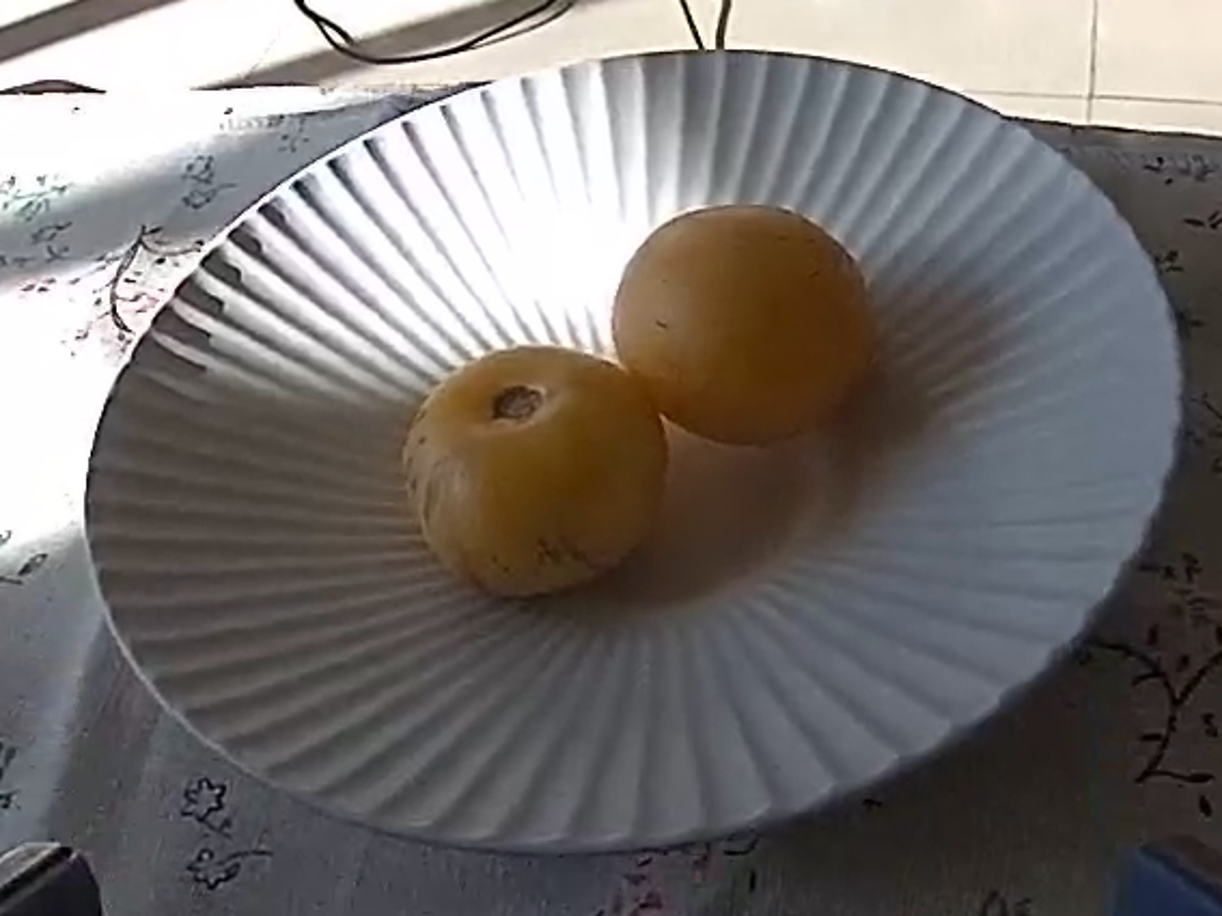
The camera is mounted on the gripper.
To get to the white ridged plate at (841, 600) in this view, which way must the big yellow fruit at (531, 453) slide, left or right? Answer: right
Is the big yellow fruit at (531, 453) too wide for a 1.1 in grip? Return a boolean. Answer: True
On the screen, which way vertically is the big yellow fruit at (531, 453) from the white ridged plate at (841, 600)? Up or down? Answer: up
